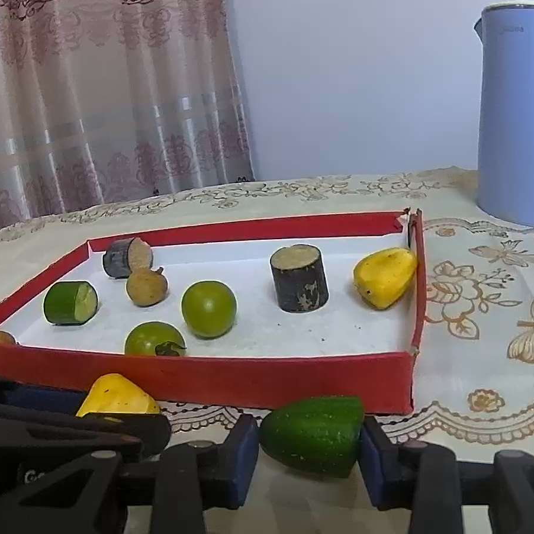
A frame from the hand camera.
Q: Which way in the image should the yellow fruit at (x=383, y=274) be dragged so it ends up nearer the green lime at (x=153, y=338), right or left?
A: Left.
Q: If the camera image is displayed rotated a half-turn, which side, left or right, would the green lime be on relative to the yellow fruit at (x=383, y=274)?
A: Right.
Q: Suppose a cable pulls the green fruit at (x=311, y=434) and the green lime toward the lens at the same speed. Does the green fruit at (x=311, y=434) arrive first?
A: Yes.
